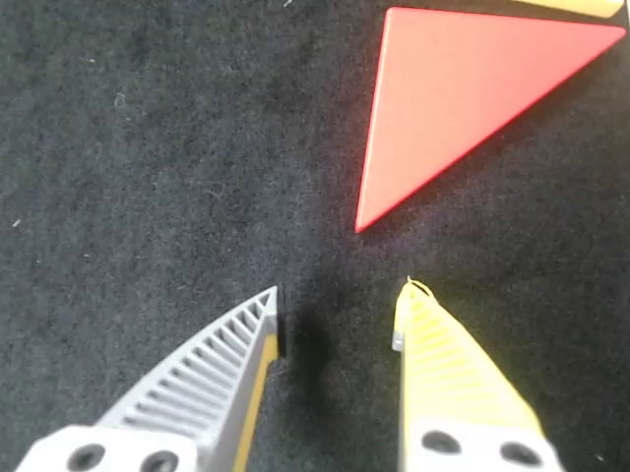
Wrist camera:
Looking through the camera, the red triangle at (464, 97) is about 12.8 cm away.
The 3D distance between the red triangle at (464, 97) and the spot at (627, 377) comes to 9.2 cm.
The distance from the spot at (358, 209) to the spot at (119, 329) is 8.5 cm.
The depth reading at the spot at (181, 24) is 15.1 cm.
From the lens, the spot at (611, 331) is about 12.8 cm away.
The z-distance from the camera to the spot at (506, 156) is 13.5 cm.
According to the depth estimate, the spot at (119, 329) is 14.4 cm from the camera.
